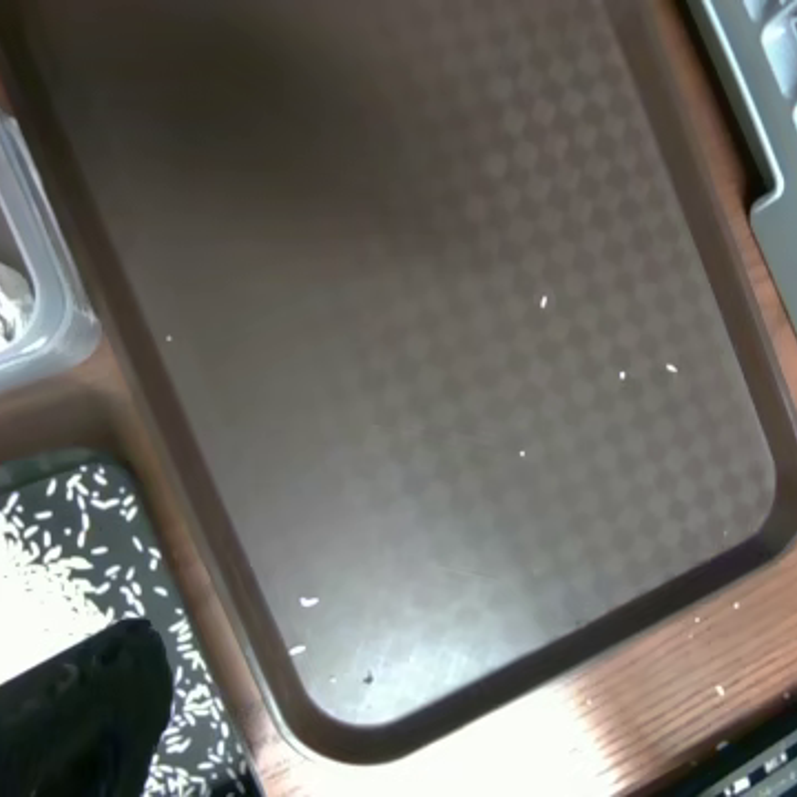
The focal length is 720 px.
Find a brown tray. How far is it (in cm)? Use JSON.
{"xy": [381, 195], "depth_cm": 34.7}
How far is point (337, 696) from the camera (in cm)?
33.4
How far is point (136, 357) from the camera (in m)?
0.315
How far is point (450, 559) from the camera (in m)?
0.350
